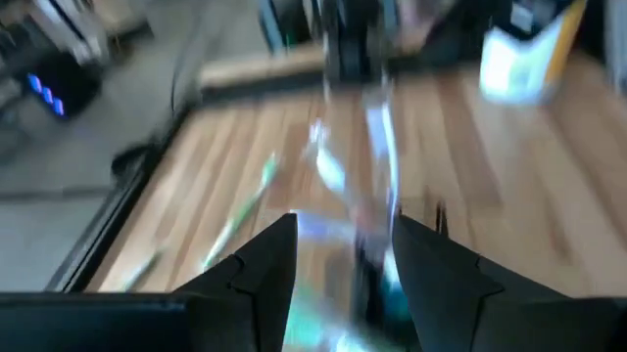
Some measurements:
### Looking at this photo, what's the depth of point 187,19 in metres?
4.02

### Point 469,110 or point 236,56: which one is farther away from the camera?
point 236,56

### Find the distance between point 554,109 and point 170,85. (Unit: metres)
3.03

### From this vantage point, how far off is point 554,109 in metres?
0.43

